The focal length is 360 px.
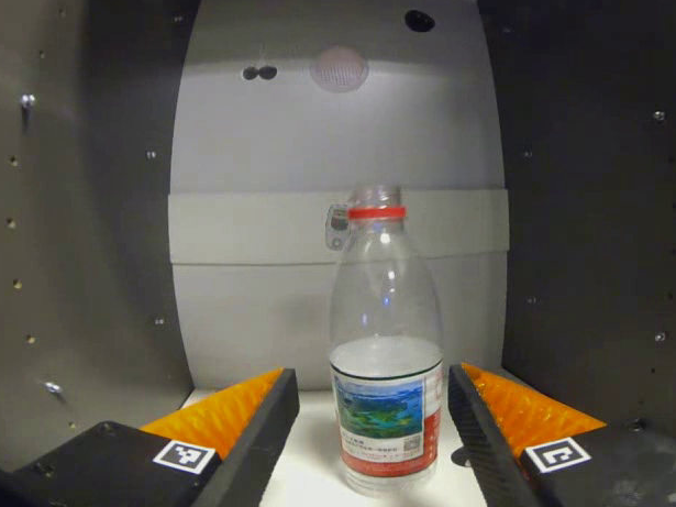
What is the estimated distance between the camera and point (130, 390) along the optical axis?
0.223 meters

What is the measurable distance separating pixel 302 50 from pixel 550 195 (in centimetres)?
30.4

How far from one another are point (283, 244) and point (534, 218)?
24.7cm

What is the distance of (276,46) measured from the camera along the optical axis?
0.317 m

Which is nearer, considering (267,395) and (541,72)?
(267,395)

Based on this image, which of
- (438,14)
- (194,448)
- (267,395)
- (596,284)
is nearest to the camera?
(194,448)

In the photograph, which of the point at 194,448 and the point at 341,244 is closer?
the point at 194,448

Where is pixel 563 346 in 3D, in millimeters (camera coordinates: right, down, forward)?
(199, 105, 263)

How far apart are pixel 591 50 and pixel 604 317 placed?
0.234 meters

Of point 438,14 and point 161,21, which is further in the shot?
point 438,14

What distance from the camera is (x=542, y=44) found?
225mm

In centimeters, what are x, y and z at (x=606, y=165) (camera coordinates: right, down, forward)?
(19.3, -6.5, 19.2)

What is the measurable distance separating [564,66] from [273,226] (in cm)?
31.5

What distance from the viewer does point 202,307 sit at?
348 mm

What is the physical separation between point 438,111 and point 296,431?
388mm

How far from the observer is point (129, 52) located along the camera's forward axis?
0.202 metres

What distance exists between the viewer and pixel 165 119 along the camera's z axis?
0.994ft

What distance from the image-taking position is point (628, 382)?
0.174 meters

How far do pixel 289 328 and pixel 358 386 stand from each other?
0.187m

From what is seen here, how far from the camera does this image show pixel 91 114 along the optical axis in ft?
0.582

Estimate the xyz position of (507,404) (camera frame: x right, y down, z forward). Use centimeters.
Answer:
(5.9, 6.5, 10.8)

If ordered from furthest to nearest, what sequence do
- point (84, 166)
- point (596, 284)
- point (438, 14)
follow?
point (438, 14) → point (596, 284) → point (84, 166)

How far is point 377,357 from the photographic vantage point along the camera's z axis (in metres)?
0.173
